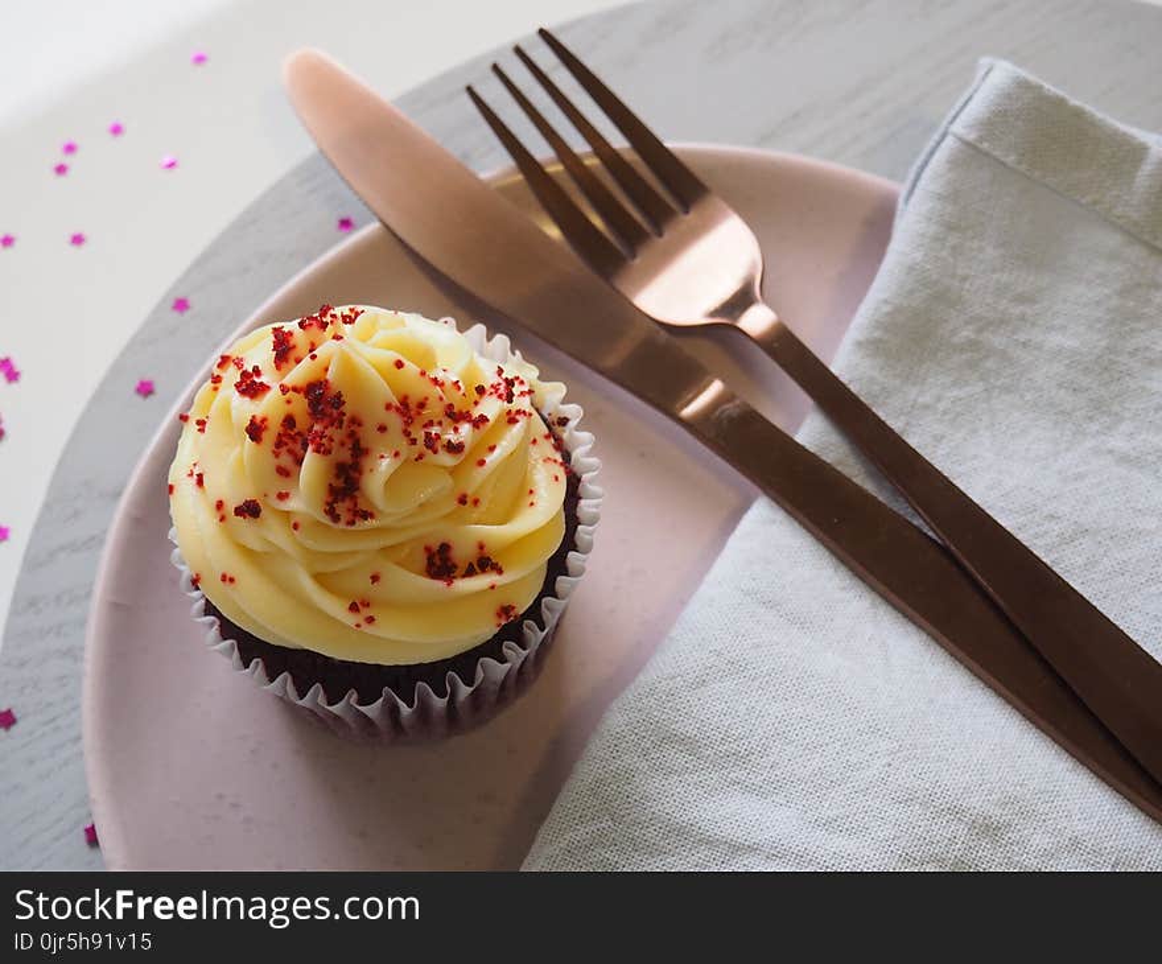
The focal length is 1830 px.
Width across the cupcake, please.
~0.070 m
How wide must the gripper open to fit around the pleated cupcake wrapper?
~0.064 m
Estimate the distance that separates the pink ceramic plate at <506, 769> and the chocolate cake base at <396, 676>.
~0.028 m
